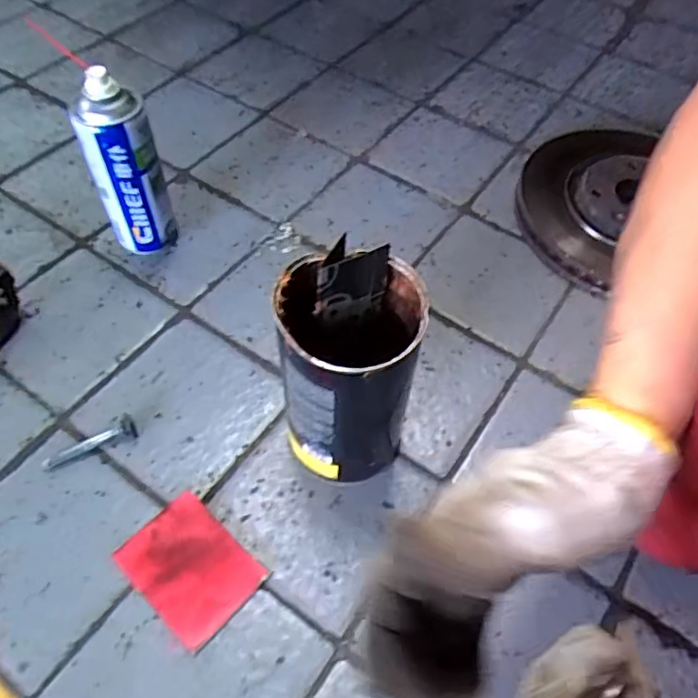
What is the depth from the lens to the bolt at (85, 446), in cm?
49.2
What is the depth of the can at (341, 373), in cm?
43.3
